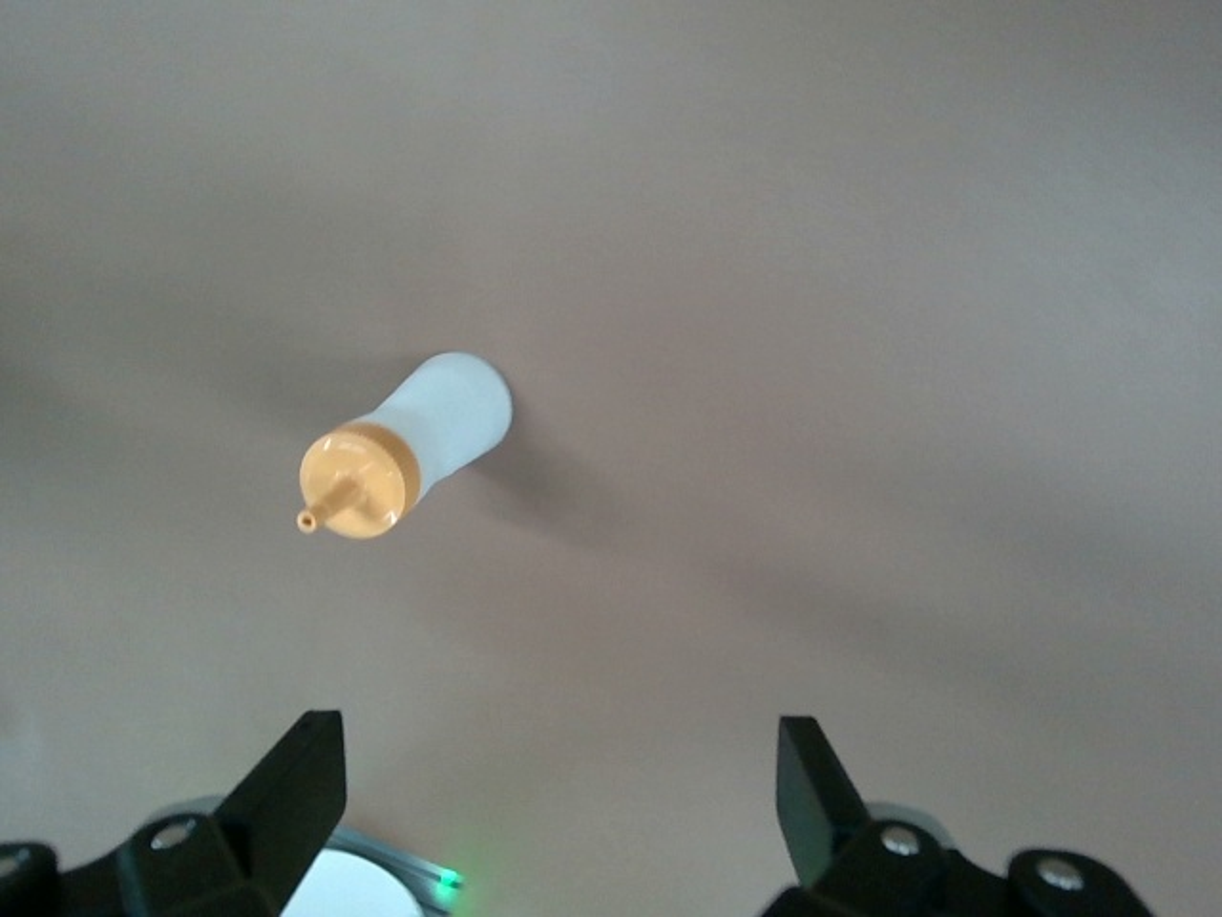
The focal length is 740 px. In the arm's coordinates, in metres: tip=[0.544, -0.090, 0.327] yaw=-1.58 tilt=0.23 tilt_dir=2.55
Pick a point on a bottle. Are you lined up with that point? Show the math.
Bottle: pixel (371, 469)
Going straight down, the gripper lands at: (658, 402)
Gap right in the picture: about -0.121 m
Gap up in the picture: about 0.002 m
Picture right, in the arm's axes = (cos(yaw), sin(yaw)) = (cos(-1.58), sin(-1.58)) = (-0.009, -1.000)
Picture up, in the arm's axes = (-sin(yaw), cos(yaw)) = (1.000, -0.009)
Move = gap right * picture right + gap up * picture up = -0.121 * (-0.009, -1.000) + 0.002 * (1.000, -0.009) = (0.003, 0.121) m
New position = tip + move = (0.544, -0.090) + (0.003, 0.121) = (0.547, 0.031) m
Length of the move = sqrt(0.003^2 + 0.121^2) = 0.121 m
Lined up (within 0.02 m)? 0.121 >= 0.02, so no
